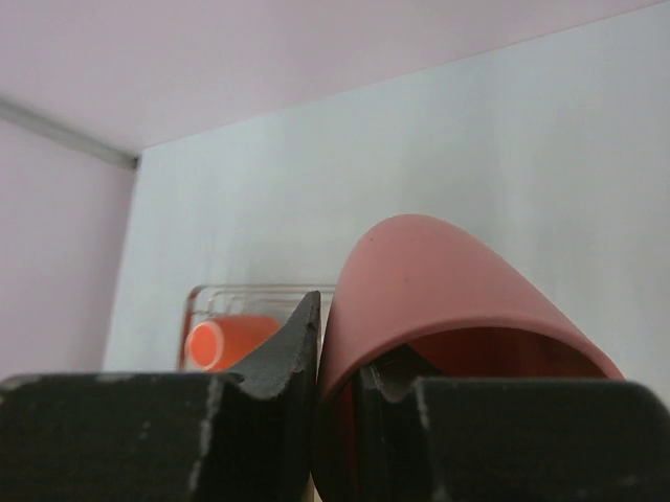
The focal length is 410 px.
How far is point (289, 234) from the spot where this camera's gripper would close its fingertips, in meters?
0.469

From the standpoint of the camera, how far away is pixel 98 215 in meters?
0.849

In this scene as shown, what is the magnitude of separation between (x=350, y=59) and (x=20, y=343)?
2.417 feet

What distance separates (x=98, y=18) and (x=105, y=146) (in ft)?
1.297

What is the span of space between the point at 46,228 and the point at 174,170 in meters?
0.257

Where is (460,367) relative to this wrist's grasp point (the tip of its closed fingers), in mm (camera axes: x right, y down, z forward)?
(47, 28, 0)

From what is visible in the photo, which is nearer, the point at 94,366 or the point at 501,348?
the point at 501,348

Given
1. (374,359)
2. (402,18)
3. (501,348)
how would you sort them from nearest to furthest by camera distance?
(374,359)
(501,348)
(402,18)

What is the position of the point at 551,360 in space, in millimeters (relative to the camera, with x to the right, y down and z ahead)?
(62, 34, 117)

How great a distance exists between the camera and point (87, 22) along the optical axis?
1.684 feet

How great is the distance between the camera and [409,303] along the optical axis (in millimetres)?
92

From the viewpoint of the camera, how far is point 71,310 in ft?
2.608

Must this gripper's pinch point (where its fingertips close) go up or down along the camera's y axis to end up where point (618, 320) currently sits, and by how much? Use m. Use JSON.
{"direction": "down", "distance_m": 0.055}

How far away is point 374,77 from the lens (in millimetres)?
575

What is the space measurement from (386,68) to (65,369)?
2.598ft

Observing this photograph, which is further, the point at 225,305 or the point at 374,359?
the point at 225,305

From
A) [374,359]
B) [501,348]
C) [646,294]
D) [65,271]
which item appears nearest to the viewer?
[374,359]

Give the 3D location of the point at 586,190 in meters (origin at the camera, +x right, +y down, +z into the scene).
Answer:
(0.258, -0.055, 0.418)

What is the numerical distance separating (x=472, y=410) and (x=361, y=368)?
0.171 ft

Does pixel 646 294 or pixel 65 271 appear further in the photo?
pixel 65 271

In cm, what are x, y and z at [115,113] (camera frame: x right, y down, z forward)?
(-39.1, -23.2, 72.7)

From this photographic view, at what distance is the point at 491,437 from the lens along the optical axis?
0.104 ft

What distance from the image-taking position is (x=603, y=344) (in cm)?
38.1

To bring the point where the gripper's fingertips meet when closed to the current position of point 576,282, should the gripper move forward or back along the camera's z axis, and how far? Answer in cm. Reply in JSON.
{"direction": "forward", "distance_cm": 25.5}

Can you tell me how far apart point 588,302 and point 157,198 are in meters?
0.741

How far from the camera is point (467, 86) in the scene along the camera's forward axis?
515 millimetres

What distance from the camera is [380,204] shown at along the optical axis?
54.3 cm
